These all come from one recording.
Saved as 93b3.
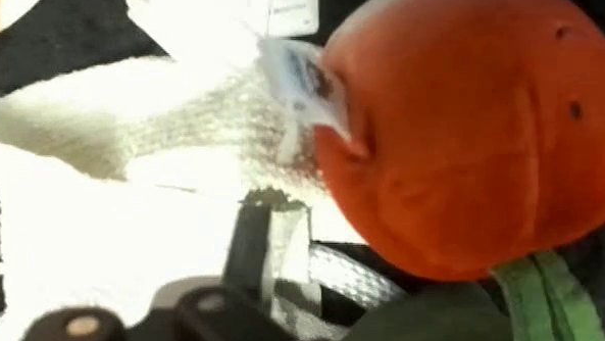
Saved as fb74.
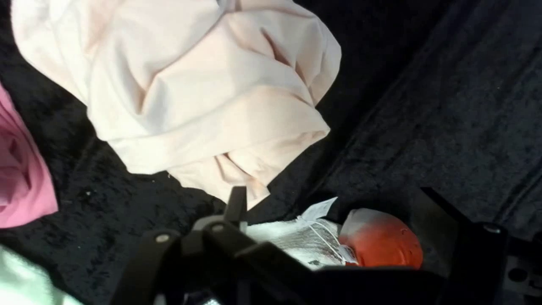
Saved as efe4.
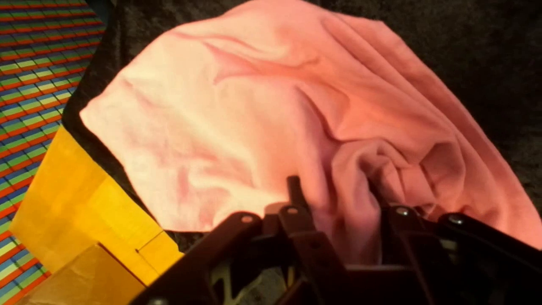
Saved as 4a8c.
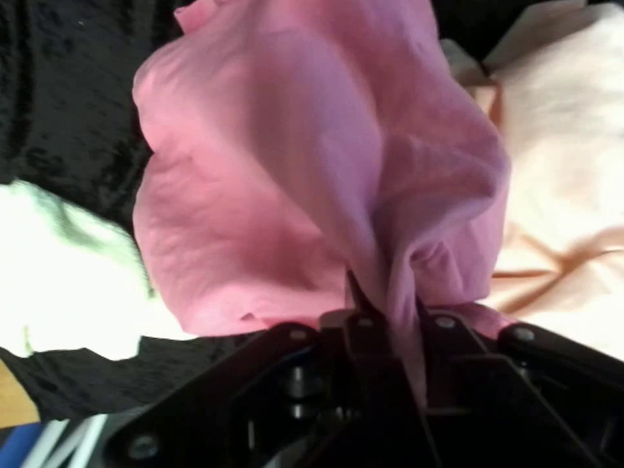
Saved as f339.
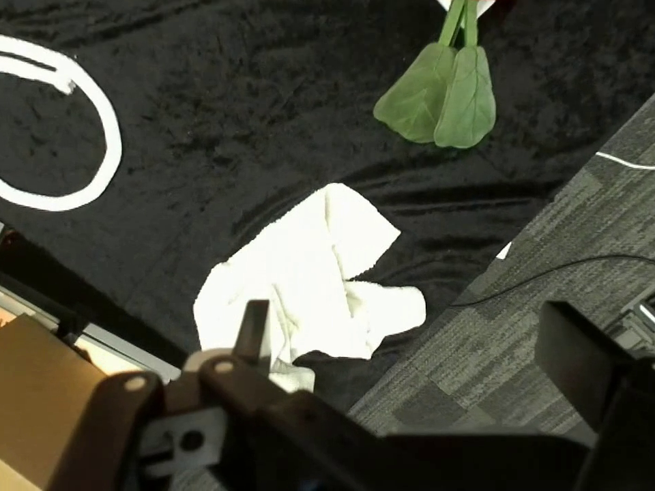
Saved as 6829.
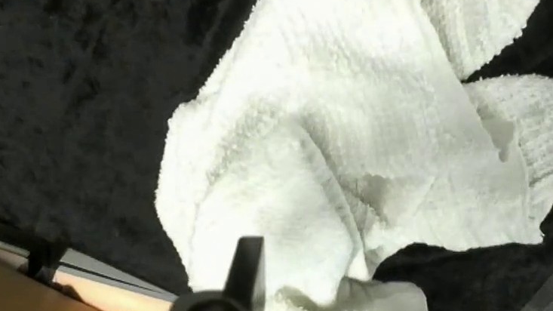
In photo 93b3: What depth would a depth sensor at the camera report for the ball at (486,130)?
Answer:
0.139m
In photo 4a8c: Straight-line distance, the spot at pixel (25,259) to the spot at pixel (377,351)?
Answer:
0.343m
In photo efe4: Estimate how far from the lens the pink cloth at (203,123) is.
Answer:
0.170m
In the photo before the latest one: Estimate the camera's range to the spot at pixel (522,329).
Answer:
1.454m
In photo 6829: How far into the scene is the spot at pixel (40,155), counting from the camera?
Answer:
0.309m
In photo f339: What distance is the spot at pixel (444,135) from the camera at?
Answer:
0.421m
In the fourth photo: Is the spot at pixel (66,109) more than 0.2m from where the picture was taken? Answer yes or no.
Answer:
yes
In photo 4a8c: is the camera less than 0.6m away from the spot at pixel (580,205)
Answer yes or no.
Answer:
yes
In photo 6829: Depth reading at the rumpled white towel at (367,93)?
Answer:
0.223m
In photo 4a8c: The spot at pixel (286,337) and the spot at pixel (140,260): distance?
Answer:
0.306m
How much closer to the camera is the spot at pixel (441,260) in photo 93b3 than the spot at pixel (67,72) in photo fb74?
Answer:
0.106m
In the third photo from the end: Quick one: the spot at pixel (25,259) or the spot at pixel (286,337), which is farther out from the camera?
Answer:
the spot at pixel (25,259)
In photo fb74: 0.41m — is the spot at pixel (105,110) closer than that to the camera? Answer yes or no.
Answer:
yes
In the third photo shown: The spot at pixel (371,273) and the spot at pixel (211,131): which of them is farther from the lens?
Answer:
the spot at pixel (211,131)
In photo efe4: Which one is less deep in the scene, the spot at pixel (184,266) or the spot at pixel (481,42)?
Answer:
the spot at pixel (184,266)
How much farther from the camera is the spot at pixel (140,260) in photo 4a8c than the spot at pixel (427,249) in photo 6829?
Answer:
0.101m
